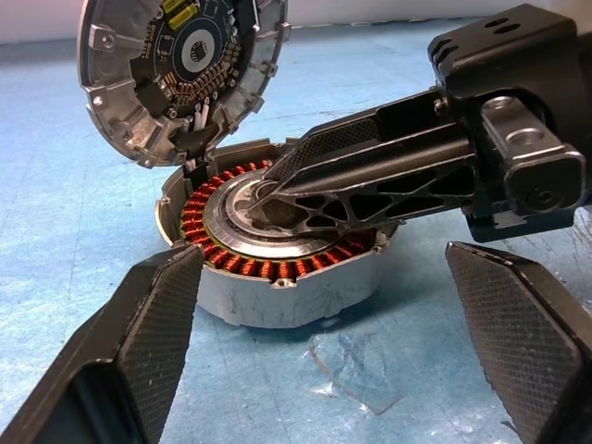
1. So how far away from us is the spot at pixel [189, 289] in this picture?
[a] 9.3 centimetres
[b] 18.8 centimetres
[a]
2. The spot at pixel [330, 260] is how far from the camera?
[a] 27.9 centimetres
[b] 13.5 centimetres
[b]
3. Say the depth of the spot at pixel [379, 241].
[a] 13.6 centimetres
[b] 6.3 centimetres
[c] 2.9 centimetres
[a]
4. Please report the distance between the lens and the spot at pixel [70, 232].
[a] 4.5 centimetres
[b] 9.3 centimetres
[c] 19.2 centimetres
[c]
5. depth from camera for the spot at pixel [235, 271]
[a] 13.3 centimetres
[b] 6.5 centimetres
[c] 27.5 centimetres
[a]
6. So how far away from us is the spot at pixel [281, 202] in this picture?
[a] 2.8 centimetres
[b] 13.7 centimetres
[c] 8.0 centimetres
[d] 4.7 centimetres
[b]
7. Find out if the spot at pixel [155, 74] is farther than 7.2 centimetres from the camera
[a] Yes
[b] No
[a]
